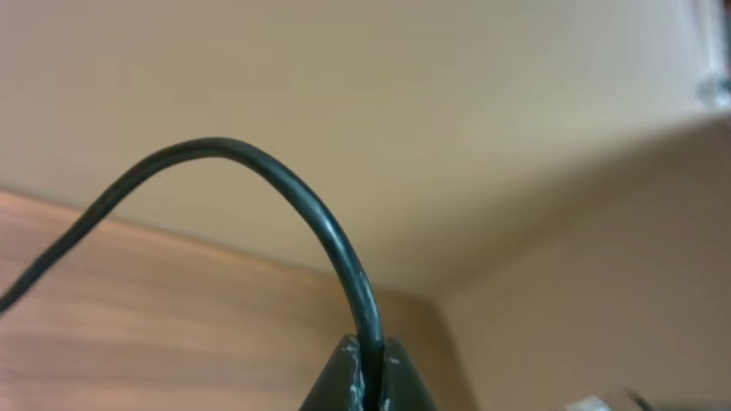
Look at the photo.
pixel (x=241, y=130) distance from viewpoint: 53.0 cm.
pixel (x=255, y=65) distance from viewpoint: 47.0 cm.
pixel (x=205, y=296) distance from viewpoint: 62.4 cm.
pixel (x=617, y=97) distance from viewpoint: 65.3 cm.
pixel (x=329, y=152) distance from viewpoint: 59.5 cm.
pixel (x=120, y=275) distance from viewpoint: 55.4 cm.
